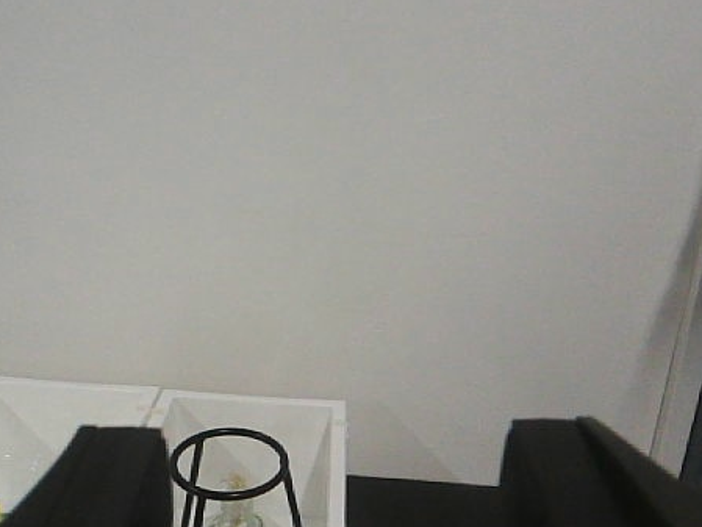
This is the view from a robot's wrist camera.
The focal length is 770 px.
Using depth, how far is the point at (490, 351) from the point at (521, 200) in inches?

5.6

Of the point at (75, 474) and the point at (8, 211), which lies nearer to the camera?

point at (75, 474)

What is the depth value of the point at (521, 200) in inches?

26.2

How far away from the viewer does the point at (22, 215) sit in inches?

26.6

